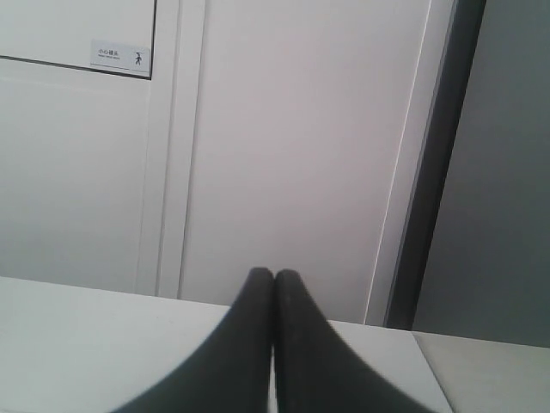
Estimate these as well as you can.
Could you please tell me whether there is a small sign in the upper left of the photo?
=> Yes, there is a small sign in the upper left.
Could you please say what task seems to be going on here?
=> No clear task is under way; the gripper is simply held closed over a bare pale surface, facing a wall.
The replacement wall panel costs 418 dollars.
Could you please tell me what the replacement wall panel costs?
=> 418 dollars
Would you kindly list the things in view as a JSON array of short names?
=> ["white panelled wall", "small sign", "dark vertical strip", "grey panel", "pale flat surface", "dark gripper fingers"]
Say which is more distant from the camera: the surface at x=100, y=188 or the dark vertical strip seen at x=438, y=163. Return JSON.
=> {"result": "surface at x=100, y=188"}
